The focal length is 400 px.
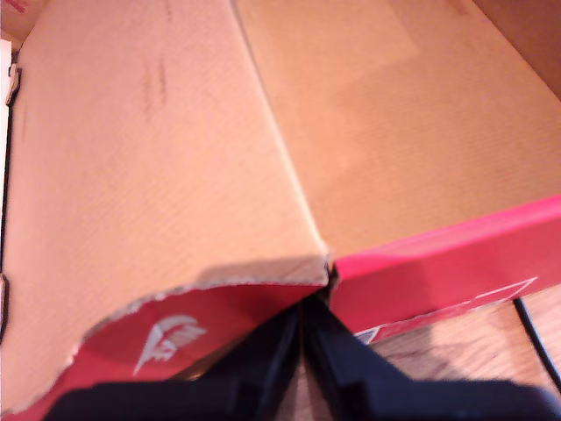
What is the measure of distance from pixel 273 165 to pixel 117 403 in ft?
0.241

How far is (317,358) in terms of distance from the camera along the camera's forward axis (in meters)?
0.095

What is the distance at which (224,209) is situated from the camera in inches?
4.62

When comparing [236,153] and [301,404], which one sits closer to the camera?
[236,153]

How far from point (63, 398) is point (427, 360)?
0.177 m

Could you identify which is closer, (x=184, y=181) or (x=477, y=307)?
(x=184, y=181)

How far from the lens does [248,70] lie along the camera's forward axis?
13.1cm

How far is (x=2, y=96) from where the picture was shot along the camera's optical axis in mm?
272

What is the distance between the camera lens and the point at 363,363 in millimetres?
85

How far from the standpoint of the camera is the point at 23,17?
29.4 cm

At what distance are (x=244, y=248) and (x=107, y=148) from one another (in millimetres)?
96

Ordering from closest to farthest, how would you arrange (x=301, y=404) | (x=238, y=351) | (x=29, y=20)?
(x=238, y=351) < (x=301, y=404) < (x=29, y=20)

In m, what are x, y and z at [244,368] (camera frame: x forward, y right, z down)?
(0.084, -0.010, 0.032)

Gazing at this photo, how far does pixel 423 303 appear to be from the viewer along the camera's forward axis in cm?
14.8

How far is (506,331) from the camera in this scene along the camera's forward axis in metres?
0.199

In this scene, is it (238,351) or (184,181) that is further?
(184,181)

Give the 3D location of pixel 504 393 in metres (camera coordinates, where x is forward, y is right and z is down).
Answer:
(0.055, 0.029, 0.024)

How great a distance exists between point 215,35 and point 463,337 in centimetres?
17.9

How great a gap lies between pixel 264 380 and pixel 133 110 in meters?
0.130

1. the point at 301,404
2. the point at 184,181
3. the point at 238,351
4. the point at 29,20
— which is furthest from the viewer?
the point at 29,20

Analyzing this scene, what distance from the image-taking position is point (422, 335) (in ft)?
0.666

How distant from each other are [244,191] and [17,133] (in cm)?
20.5

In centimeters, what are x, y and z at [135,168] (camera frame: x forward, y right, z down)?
(15.1, -5.9, -1.9)
